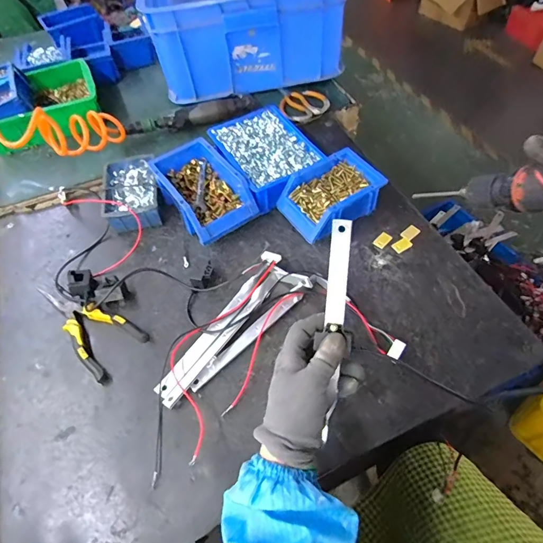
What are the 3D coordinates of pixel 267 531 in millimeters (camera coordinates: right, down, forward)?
(-4, 222, 327)

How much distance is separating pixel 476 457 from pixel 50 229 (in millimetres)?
1218

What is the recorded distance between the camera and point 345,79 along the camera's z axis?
2.213 meters

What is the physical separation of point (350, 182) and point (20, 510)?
62.8 cm

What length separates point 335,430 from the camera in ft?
1.540

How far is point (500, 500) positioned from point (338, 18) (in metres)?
0.902

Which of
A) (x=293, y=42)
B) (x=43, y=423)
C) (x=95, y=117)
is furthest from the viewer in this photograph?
(x=293, y=42)

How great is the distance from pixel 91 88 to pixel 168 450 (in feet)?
2.444

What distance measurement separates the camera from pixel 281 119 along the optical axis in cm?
73.3

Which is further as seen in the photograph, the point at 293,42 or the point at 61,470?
the point at 293,42

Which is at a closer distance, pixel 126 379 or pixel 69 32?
pixel 126 379

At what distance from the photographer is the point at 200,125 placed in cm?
80.8

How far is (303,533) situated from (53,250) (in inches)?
23.14

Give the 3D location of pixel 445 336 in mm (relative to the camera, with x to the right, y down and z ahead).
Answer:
(241, 90, 529)

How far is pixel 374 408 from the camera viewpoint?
484 mm

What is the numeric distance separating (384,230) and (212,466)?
0.445 metres

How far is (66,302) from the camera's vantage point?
58.4cm

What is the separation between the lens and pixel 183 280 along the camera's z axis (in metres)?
0.610

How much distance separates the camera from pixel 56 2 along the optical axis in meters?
1.252

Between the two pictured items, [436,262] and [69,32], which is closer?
[436,262]

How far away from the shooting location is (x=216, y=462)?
46.0 cm

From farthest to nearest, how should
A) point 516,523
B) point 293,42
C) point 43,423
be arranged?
point 293,42
point 516,523
point 43,423

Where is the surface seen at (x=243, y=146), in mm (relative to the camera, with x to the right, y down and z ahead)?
(-51, -230, 703)
